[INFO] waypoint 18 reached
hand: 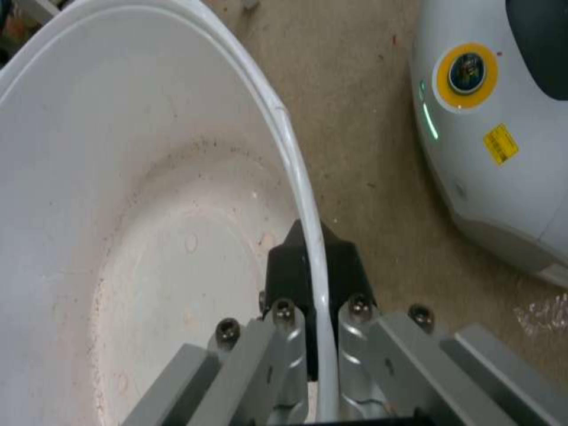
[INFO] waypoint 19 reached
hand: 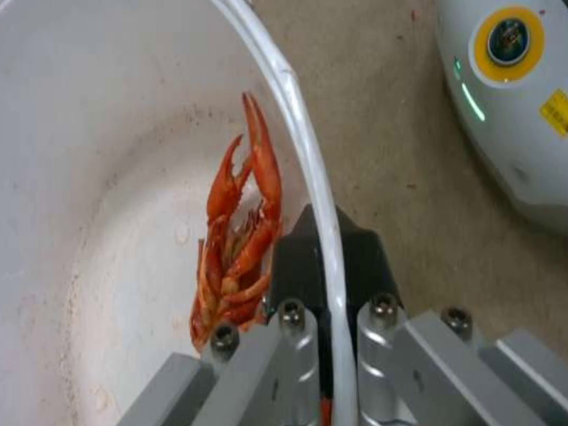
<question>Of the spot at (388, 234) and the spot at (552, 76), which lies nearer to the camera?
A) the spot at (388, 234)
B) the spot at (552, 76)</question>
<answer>B</answer>
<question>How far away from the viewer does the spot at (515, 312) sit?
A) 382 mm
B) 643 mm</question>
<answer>B</answer>
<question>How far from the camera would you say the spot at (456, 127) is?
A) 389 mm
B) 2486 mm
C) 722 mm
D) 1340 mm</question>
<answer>C</answer>
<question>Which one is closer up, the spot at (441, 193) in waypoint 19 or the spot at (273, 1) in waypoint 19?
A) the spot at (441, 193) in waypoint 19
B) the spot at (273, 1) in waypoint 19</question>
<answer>A</answer>
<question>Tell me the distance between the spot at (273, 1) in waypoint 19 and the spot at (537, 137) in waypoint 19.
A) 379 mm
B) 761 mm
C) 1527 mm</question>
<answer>B</answer>
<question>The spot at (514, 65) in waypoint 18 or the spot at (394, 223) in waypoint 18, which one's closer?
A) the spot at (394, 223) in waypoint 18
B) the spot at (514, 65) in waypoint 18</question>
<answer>B</answer>
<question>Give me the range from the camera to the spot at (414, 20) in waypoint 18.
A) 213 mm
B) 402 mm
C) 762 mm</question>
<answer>C</answer>
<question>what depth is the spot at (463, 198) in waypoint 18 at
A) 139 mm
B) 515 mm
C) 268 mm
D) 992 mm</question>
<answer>B</answer>
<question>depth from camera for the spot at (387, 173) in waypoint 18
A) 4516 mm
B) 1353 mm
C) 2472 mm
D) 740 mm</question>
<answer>D</answer>
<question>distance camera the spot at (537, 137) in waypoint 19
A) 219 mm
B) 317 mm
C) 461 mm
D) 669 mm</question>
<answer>C</answer>
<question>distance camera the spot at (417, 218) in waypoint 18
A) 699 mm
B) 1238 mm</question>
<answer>A</answer>
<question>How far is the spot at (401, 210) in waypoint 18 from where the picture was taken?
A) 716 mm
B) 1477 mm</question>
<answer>A</answer>
